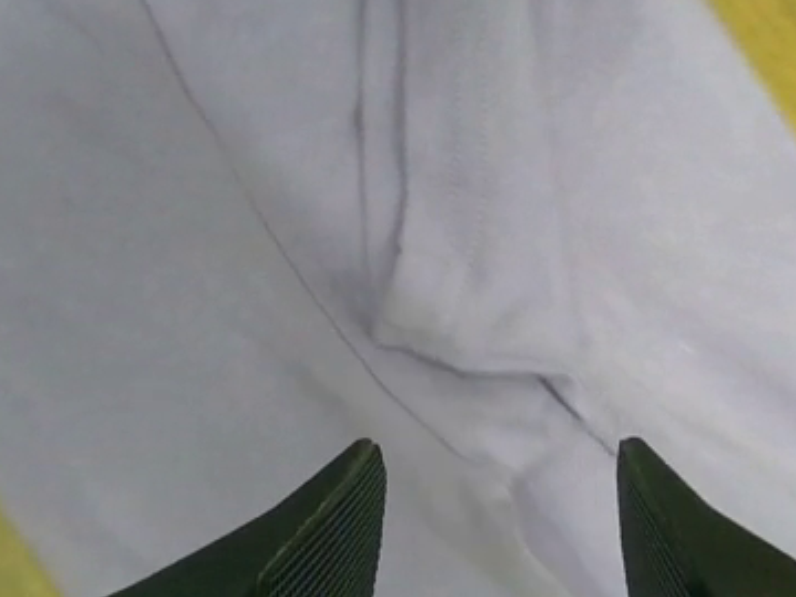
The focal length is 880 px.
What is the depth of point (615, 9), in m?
0.244
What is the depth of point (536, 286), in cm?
23.7
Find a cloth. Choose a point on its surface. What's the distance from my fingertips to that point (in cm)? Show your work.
Where the fingertips would meet: pixel (497, 460), depth ≈ 14.9 cm
Cloth: pixel (255, 140), depth ≈ 22.5 cm
Forward = object depth - fingertip depth = 22.5 - 14.9 = 7.6 cm
Right of the fingertips ≈ -6.5 cm
Down from the fingertips ≈ -7.3 cm
Straight-line distance = √(forward² + right² + down²) = √(7.6² + (-6.5)² + (-7.3)²) = 12.4 cm
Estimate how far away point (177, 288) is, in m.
0.220
